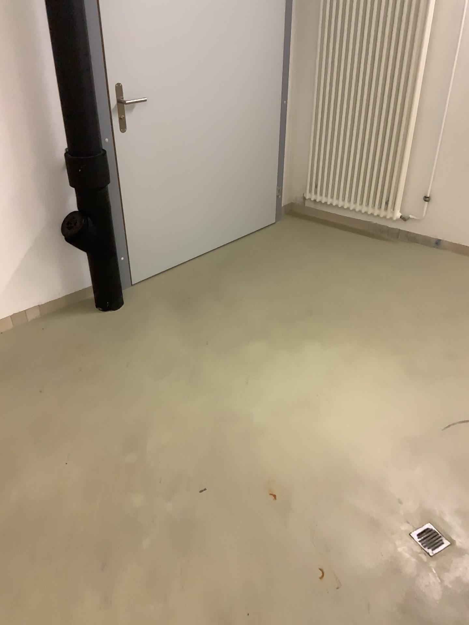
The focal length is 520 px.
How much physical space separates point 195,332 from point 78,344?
579 mm

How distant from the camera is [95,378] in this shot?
7.63ft

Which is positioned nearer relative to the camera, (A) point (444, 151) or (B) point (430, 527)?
(B) point (430, 527)

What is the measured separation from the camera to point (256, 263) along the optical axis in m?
3.32

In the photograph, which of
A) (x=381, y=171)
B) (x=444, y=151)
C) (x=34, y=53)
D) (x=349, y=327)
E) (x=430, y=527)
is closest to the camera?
(x=430, y=527)

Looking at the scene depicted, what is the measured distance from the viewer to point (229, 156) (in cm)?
331

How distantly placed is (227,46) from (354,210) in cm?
140

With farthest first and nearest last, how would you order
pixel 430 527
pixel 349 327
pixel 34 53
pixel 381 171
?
pixel 381 171 → pixel 349 327 → pixel 34 53 → pixel 430 527

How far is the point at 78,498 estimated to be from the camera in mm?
1778

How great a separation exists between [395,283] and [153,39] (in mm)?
1869

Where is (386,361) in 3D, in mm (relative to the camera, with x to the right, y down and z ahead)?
(714, 261, 2439)

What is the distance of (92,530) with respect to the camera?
5.50 feet

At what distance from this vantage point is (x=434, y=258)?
3359 mm

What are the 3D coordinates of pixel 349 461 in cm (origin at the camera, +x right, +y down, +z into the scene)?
(43, 58, 192)

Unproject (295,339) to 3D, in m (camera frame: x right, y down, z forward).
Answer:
(0.31, 0.17, 2.60)

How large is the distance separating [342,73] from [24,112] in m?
2.01

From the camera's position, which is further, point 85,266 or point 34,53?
point 85,266

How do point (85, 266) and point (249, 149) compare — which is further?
point (249, 149)

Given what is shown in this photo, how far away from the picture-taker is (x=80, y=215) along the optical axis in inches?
99.0

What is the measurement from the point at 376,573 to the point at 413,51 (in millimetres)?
2772

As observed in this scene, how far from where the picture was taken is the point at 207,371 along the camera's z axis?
2375 millimetres

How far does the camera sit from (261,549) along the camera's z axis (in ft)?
5.32

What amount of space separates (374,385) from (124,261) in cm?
152
